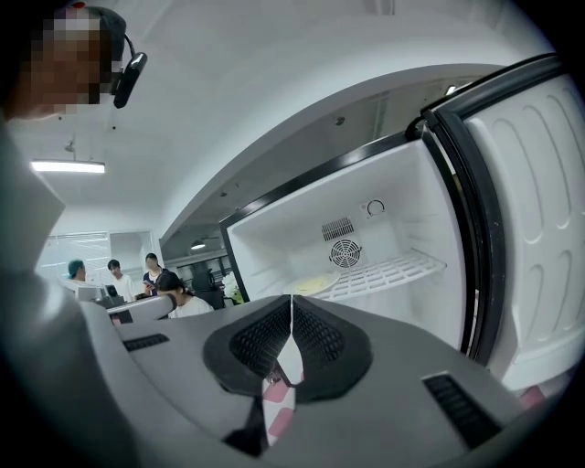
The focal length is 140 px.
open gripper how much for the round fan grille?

I'd put it at 8.3 cm.

